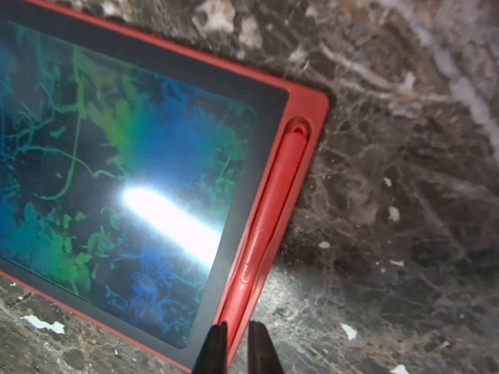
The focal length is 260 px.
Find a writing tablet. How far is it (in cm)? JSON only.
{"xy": [104, 158], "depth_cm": 12.2}
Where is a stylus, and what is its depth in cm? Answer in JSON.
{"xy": [294, 144], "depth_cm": 10.0}
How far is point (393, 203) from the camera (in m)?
0.101
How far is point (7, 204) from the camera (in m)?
0.142
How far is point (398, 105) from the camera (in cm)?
9.4
